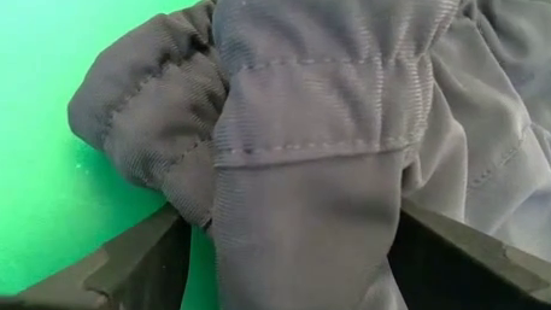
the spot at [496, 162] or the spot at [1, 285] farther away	The spot at [496, 162]
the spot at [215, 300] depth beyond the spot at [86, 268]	61 mm
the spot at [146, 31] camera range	97 mm
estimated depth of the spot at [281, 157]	80 mm
